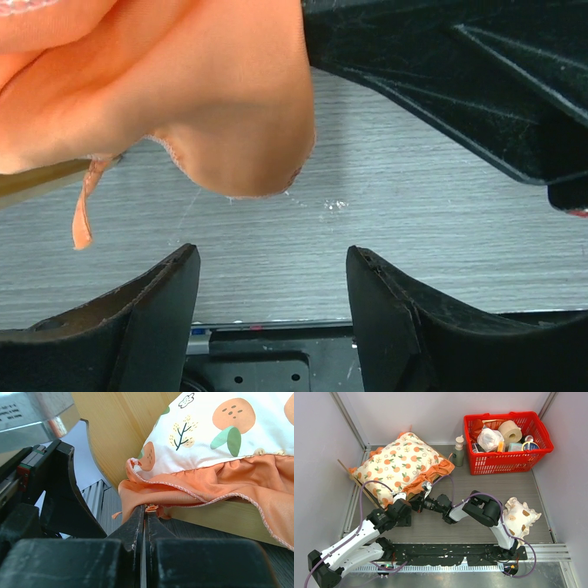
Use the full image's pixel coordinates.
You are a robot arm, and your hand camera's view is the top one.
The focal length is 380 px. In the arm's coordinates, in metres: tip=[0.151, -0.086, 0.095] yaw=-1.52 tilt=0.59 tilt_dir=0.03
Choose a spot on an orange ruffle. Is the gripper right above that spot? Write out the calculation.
Orange ruffle: at (203, 96)
Going straight down, the gripper lands at: (277, 200)
Offset right in the image ≈ -0.016 m
Offset up in the image ≈ 0.060 m
Image right, in the arm's axes = (cos(yaw), sin(yaw)) = (cos(-1.52), sin(-1.52)) = (0.051, -0.999)
Image up, in the arm's axes = (-sin(yaw), cos(yaw)) = (0.999, 0.051)
Move = offset right * image right + offset up * image up = -0.016 * (0.051, -0.999) + 0.060 * (0.999, 0.051) = (0.059, 0.019) m
New position = tip + move = (0.151, -0.086) + (0.059, 0.019) = (0.210, -0.067) m
Length of the move = sqrt(0.059^2 + 0.019^2) = 0.062 m
Lined up (within 0.02 m)? 0.062 >= 0.02, so no
